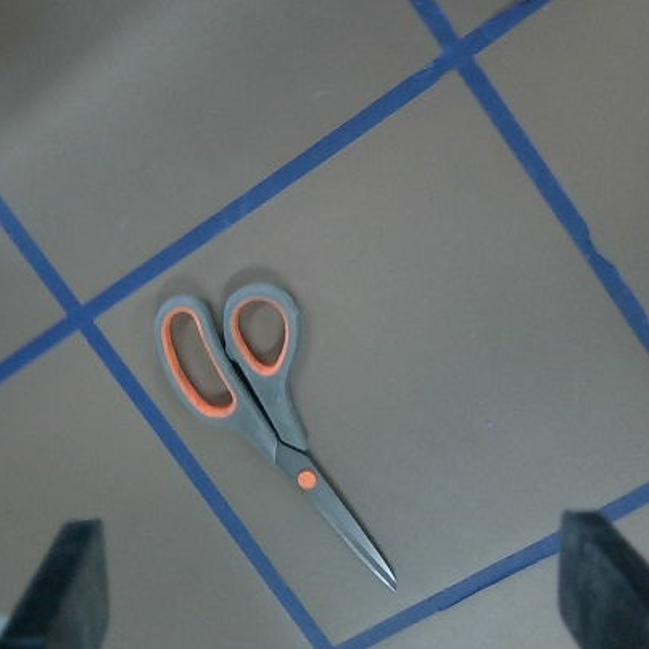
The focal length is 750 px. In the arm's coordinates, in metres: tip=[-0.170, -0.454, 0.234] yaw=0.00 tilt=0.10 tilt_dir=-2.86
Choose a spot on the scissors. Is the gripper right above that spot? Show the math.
Scissors: pixel (260, 411)
Going straight down, the gripper lands at: (343, 316)
Gap right in the image ≈ -0.045 m
Gap up in the image ≈ -0.050 m
Image right, in the arm's axes = (cos(yaw), sin(yaw)) = (cos(0.00), sin(0.00)) = (1.000, 0.000)
Image up, in the arm's axes = (-sin(yaw), cos(yaw)) = (0.000, 1.000)
Move = gap right × image right + gap up × image up = -0.045 × (1.000, 0.000) + (-0.050) × (0.000, 1.000) = (-0.045, -0.050) m
Goal = tip + move = (-0.170, -0.454) + (-0.045, -0.050) = (-0.215, -0.504) m
Length of the move = √((-0.045)² + (-0.050)²) = 0.067 m
Lined up (within 0.02 m)? 0.067 ≥ 0.02, so no
